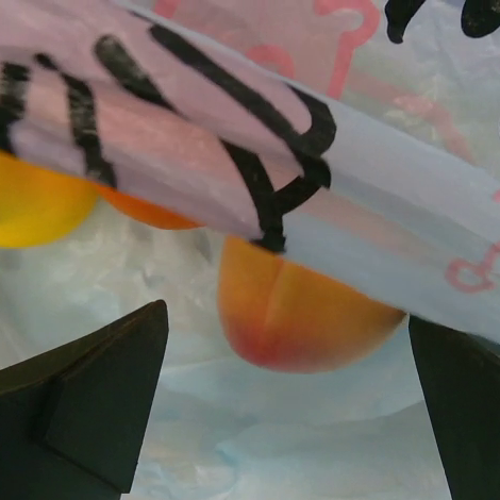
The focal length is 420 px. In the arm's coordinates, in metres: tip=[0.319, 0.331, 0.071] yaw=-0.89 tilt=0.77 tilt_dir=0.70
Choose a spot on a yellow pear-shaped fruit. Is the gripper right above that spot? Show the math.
Yellow pear-shaped fruit: pixel (2, 201)
Where the gripper would land: (287, 312)
Gap right in the image ≈ -0.097 m
Gap up in the image ≈ 0.039 m
Image right, in the arm's axes = (cos(yaw), sin(yaw)) = (cos(-0.89), sin(-0.89)) = (0.629, -0.777)
Image up, in the arm's axes = (-sin(yaw), cos(yaw)) = (0.777, 0.629)
Move = gap right · image right + gap up · image up = -0.097 · (0.629, -0.777) + 0.039 · (0.777, 0.629) = (-0.031, 0.100) m
New position = tip + move = (0.319, 0.331) + (-0.031, 0.100) = (0.288, 0.431) m
Distance to move = √((-0.031)² + 0.100²) = 0.105 m
Lined up (within 0.02 m)? 0.105 ≥ 0.02, so no
